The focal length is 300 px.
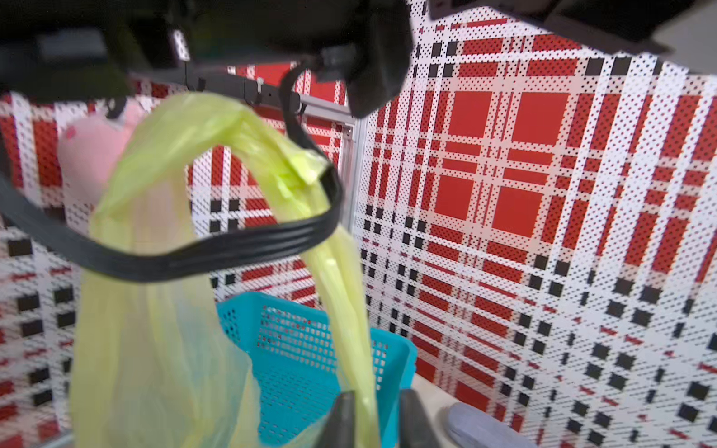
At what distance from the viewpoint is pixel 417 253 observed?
2.075 ft

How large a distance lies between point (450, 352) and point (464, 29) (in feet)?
1.853

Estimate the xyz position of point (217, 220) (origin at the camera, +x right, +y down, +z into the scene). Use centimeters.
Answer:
(-23.9, -0.4, 53.4)

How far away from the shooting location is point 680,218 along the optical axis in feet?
1.211

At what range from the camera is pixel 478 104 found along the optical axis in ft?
1.723

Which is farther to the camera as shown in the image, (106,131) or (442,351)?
(442,351)

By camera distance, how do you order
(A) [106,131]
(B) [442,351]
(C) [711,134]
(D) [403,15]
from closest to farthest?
(D) [403,15], (A) [106,131], (C) [711,134], (B) [442,351]

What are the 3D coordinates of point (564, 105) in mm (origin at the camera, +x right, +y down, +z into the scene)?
(307, -165, 442)

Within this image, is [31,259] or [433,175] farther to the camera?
[433,175]

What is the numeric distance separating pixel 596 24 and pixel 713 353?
0.521 metres

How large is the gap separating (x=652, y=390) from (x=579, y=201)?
268 mm

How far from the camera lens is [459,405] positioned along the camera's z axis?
1.583ft

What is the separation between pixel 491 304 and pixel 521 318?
2.12 inches

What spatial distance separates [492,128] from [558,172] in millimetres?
124

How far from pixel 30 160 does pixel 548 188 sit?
0.667 meters

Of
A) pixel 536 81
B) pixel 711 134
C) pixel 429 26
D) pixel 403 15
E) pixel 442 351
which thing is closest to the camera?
pixel 403 15

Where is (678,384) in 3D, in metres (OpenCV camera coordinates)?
(0.433, 0.203, 0.381)

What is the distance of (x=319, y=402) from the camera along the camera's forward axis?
499 mm

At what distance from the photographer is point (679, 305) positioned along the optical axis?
37.6cm

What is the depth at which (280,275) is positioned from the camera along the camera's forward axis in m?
0.664

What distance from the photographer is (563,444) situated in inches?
18.87

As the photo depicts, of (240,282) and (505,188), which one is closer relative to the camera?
(505,188)

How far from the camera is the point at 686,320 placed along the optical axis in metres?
0.372
